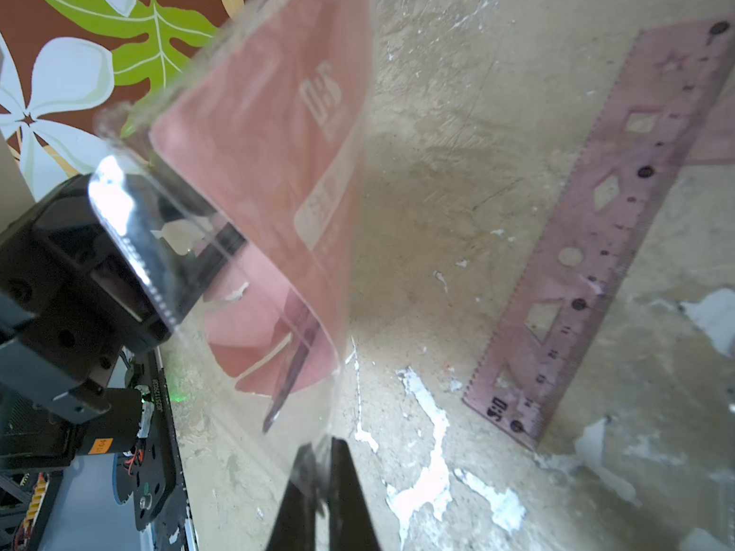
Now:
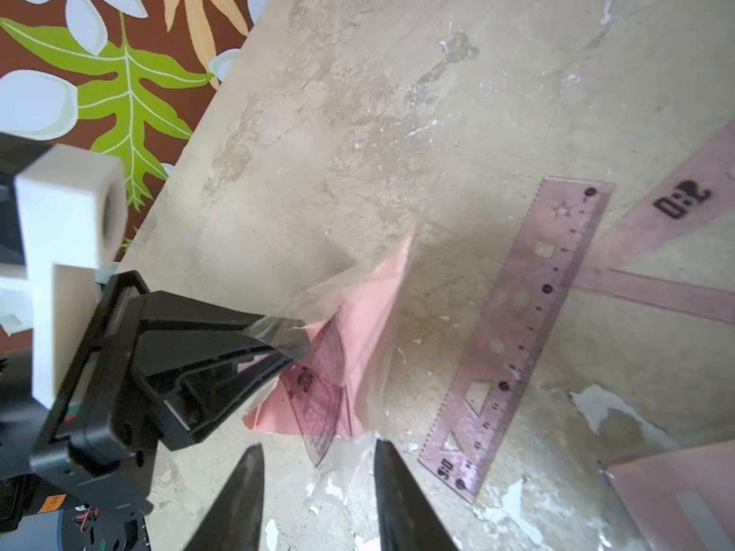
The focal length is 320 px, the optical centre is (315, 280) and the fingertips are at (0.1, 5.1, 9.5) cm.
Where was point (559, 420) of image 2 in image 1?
[662, 340]
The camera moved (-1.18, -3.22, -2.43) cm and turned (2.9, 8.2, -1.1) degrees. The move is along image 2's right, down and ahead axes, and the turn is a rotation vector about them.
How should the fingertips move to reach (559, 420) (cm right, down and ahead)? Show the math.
Match in image 1: (662, 340)
Lens distortion: small, but non-square pixels can throw off triangulation
Depth ≈ 14.2 cm
Right of the camera ≈ 10.8 cm
Down from the camera ≈ 5.8 cm
Offset = (right, down, depth) - fingertips = (10.8, 5.8, 14.2) - (0.1, 5.1, 9.5) = (10.7, 0.7, 4.7) cm
Between the fingers? no
